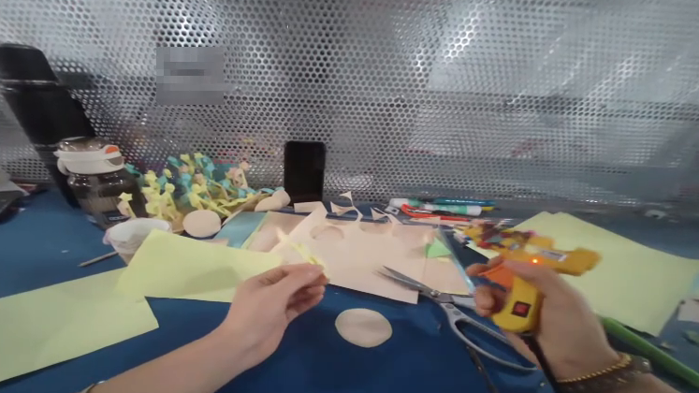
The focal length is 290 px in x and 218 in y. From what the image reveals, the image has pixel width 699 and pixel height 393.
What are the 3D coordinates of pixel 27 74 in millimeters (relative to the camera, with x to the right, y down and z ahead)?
(-456, -228, 409)

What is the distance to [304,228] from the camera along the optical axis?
479 millimetres

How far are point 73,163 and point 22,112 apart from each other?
14.9 centimetres

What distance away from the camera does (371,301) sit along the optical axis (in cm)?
32.4

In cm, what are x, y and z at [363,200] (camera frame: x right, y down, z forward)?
(2.5, 1.5, 64.0)

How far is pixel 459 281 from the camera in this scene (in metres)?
0.384

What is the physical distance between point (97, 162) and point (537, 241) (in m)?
0.542

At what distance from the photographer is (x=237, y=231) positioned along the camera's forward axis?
0.462 m

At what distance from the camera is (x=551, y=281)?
240 mm

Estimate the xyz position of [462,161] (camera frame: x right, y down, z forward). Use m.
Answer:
(0.235, -0.091, 0.707)

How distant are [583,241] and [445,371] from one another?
0.441m

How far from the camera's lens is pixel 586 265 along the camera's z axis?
0.250 meters

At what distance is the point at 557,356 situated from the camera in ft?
0.724

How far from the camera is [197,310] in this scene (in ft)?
0.957

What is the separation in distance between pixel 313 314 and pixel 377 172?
43.6 centimetres

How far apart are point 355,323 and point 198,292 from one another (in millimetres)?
190

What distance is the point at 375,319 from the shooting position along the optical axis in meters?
0.294
